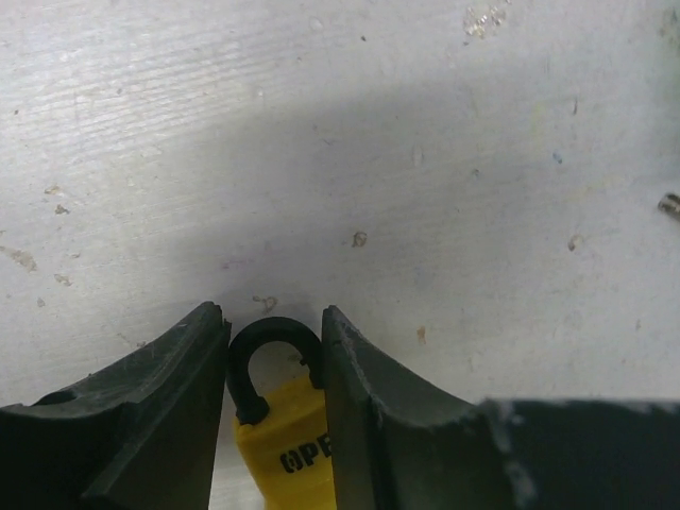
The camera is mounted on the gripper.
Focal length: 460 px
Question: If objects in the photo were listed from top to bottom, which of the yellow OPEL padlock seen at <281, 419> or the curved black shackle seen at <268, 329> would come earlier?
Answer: the curved black shackle

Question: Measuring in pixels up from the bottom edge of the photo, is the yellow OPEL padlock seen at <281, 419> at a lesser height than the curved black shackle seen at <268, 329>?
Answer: yes

